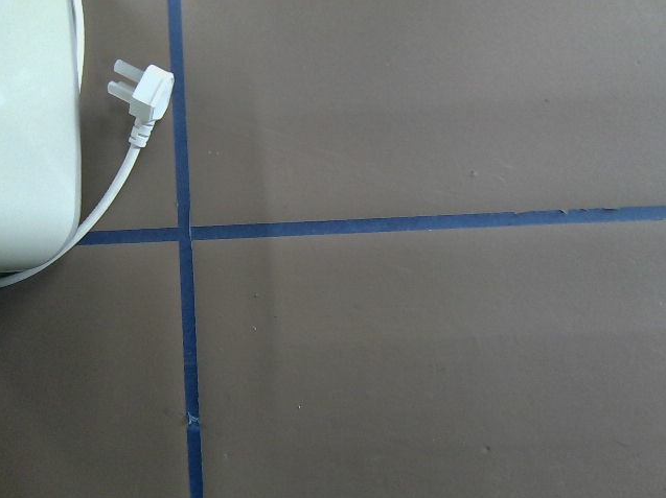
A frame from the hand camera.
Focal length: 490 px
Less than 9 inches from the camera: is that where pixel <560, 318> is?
nope
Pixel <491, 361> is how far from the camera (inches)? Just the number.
13.3
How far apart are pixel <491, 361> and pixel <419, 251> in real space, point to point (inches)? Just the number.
3.6
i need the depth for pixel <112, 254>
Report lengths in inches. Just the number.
13.9
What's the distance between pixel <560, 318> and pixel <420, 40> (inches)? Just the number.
8.6
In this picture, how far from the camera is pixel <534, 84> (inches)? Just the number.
13.4
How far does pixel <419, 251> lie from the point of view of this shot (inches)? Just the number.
13.5
